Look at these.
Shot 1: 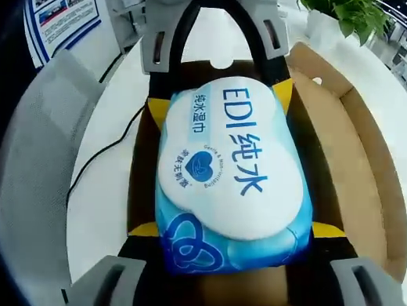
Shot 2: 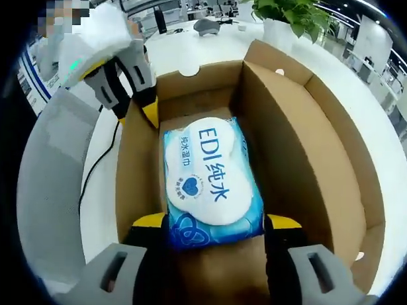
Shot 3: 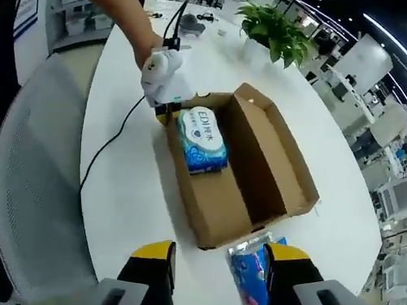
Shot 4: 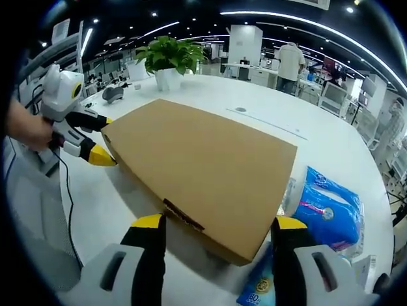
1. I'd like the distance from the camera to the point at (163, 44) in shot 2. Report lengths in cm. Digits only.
51.4
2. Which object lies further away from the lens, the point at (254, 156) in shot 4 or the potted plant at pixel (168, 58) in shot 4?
potted plant at pixel (168, 58) in shot 4
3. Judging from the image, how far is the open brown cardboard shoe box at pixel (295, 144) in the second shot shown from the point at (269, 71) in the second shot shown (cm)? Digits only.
13.3
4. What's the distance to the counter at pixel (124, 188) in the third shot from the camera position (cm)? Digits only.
28.9
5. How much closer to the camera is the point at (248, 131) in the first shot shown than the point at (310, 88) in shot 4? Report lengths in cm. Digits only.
181.4
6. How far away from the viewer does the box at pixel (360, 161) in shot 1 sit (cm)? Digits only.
13.5
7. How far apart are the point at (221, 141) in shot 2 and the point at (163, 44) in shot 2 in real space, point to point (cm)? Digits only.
68.4
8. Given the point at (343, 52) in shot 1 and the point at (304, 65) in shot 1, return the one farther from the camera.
point at (343, 52) in shot 1
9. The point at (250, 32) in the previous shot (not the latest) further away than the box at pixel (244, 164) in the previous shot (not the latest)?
Yes
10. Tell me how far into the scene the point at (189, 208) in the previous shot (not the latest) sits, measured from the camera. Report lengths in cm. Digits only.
28.1
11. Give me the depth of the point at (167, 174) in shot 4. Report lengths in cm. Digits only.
11.8
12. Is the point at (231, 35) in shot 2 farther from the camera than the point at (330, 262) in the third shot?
Yes
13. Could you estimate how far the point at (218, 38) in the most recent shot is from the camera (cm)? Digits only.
466.3
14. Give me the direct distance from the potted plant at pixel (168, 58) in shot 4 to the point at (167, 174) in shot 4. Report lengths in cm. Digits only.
63.9
